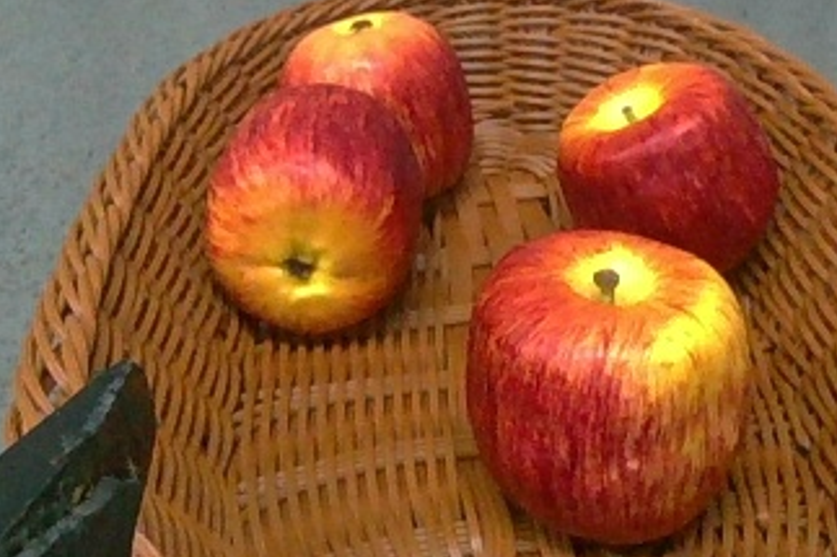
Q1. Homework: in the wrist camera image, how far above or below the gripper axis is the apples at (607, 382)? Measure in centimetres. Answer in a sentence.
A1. Offset is 9 cm down.

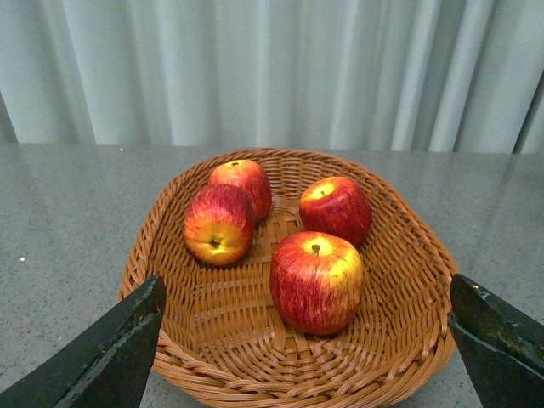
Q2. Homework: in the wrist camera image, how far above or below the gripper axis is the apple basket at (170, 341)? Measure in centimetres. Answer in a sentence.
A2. Offset is 8 cm down.

